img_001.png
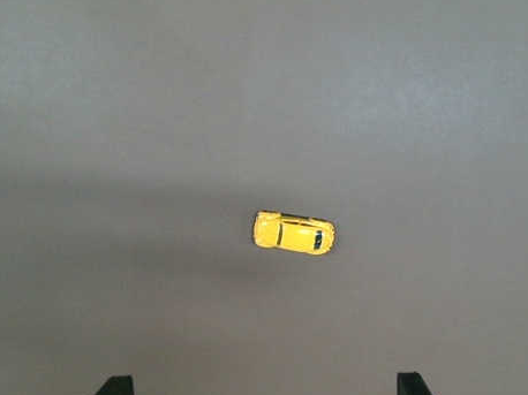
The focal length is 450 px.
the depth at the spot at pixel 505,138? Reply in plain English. Roughly 0.550 metres.
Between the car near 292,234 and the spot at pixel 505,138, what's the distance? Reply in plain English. My estimate is 0.299 metres.
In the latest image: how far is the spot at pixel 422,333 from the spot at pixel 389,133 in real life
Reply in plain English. ~0.280 metres
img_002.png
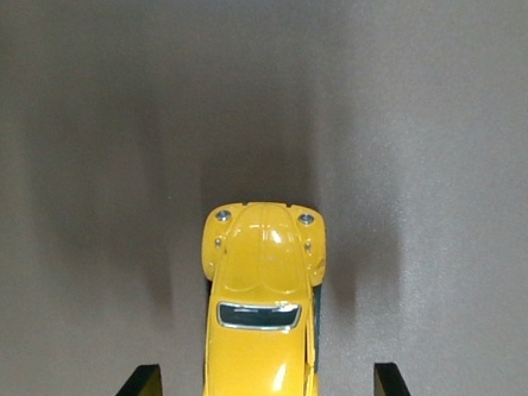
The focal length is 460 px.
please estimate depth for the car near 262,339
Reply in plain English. 0.145 metres or so.
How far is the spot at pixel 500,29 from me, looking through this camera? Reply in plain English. That's 0.174 metres.
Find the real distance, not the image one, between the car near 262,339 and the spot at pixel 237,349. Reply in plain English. I get 0.009 metres.
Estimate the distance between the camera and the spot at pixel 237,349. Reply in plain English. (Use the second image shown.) The spot at pixel 237,349 sits about 0.146 metres away.
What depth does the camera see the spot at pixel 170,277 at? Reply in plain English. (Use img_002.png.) About 0.197 metres from the camera.
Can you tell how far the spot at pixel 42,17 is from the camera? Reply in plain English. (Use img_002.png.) About 0.191 metres.
